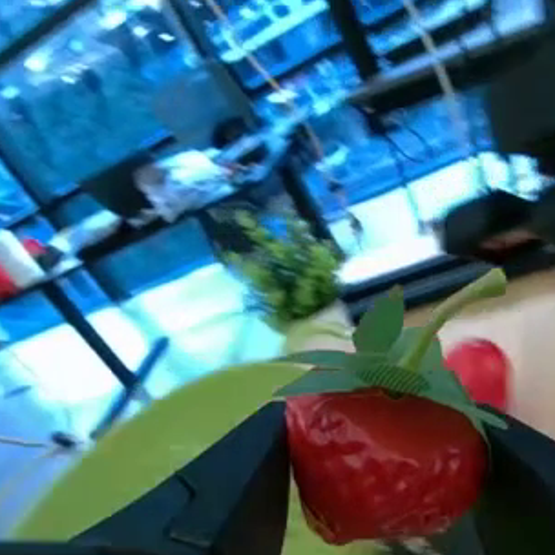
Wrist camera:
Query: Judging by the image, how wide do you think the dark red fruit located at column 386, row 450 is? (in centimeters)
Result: 3.0
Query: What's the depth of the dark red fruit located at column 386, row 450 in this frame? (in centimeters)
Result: 8.8
